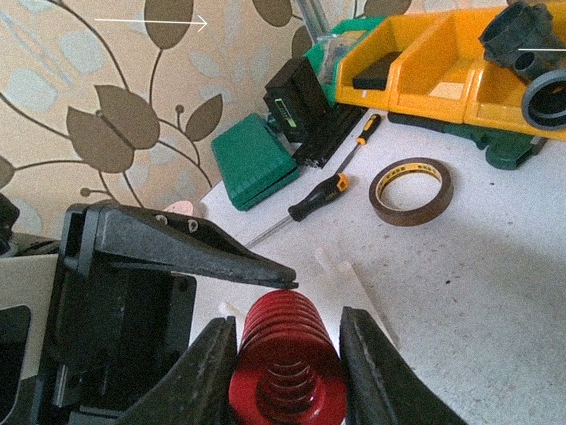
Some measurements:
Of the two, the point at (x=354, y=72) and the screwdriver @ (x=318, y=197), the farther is the point at (x=354, y=72).
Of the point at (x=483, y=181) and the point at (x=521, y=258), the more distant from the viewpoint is the point at (x=483, y=181).
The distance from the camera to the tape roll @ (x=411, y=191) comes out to 44.1 centimetres.
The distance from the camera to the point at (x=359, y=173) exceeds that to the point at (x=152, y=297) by 34.6 centimetres.
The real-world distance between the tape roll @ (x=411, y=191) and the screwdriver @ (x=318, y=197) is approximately 12.2 centimetres.
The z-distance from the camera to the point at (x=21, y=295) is 13.0 centimetres.
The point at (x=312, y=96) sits 58.9 centimetres from the camera.
